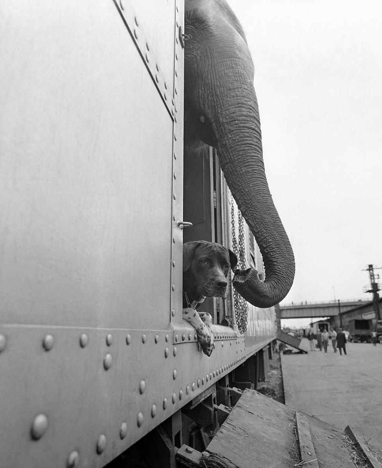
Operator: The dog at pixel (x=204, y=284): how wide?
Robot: 0.21 m
